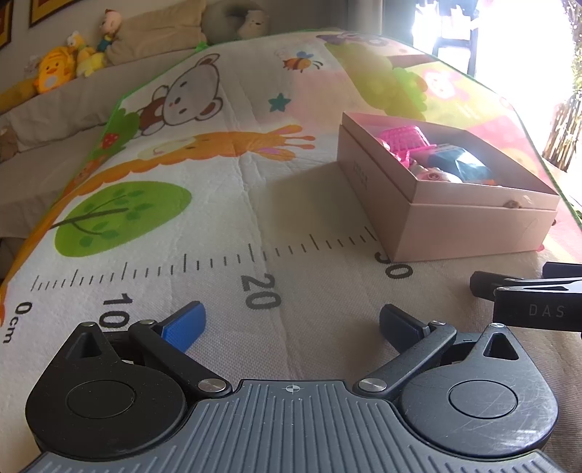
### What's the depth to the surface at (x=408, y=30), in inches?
33.4

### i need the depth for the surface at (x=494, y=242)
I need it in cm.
18.9

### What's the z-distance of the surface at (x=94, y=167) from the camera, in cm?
51.4

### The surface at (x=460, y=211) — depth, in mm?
165

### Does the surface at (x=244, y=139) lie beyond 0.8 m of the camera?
no

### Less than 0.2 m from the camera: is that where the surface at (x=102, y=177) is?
no

